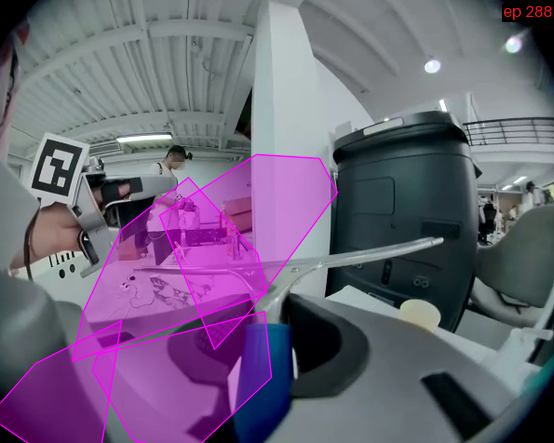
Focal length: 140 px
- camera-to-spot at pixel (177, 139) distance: 268 cm
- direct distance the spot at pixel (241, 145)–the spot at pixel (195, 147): 130 cm
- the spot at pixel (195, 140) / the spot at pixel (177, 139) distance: 47 cm
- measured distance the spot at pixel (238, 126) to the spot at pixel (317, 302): 314 cm
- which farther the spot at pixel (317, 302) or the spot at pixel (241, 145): the spot at pixel (241, 145)
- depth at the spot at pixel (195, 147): 317 cm
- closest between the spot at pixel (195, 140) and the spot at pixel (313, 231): the spot at pixel (313, 231)
